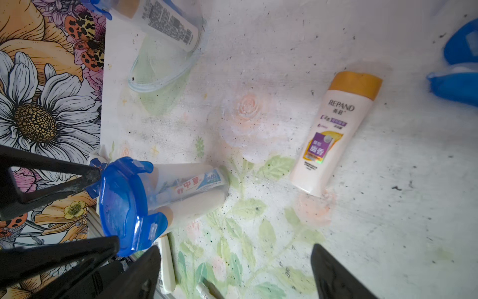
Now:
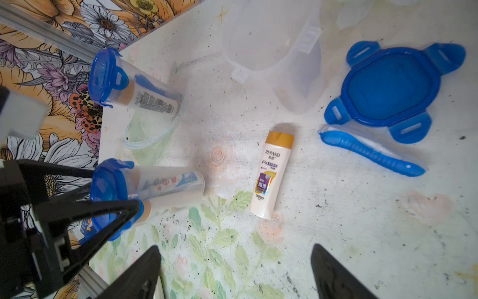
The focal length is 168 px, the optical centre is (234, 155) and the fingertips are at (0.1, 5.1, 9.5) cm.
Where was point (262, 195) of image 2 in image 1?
[314, 163]
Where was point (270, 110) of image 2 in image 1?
[341, 41]
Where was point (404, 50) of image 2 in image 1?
out of view
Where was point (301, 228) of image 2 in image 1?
[360, 213]
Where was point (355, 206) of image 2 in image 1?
[463, 196]
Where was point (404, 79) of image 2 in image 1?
out of view
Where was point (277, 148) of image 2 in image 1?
[352, 98]
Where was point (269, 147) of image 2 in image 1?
[338, 96]
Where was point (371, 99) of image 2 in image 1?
out of view
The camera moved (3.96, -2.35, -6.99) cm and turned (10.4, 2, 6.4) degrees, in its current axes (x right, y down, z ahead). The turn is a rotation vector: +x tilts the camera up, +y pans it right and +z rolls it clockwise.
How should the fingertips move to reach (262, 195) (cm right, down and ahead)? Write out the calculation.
Same point in image 1: (314, 163)
Lens distortion: small
Corrected for the turn = (314, 163) rotated by (-10.4, -2, -6.4) degrees = (311, 185)
Shift in x = 311 - 262 = 49 px
Pixels from centre = 311 - 234 = 77 px
Depth = (focal length · move right - pixels from centre · move ahead) / shift = (168 · 3.96 - 77 · (-6.99)) / 49 = (665.28 - (-538.23)) / 49 = 1203.51 / 49 = 24.6 cm
Right of the camera ≈ 4.1 cm
Down from the camera ≈ 5.3 cm
From the fingertips = (right, down, depth) - fingertips = (4.1, 5.3, 24.6) - (0.1, 5.1, 9.5) = (4.0, 0.2, 15.1) cm
If I closed now, would that point be between the fingertips? no
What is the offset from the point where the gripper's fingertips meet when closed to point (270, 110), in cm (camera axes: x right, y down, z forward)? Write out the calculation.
Same point in image 1: (341, 41)
Lens distortion: small
Corrected for the turn = (341, 41) rotated by (-10.4, -2, -6.4) degrees = (313, 73)
Shift in x = 313 - 270 = 43 px
Pixels from centre = 313 - 234 = 79 px
Depth = (focal length · move right - pixels from centre · move ahead) / shift = (168 · 3.96 - 79 · (-6.99)) / 43 = (665.28 - (-552.21)) / 43 = 1217.49 / 43 = 28.3 cm
Right of the camera ≈ 6.1 cm
Down from the camera ≈ -7.2 cm
From the fingertips = (right, down, depth) - fingertips = (6.1, -7.2, 28.3) - (0.1, 5.1, 9.5) = (6.0, -12.3, 18.8) cm
If I closed now, would that point be between the fingertips? no
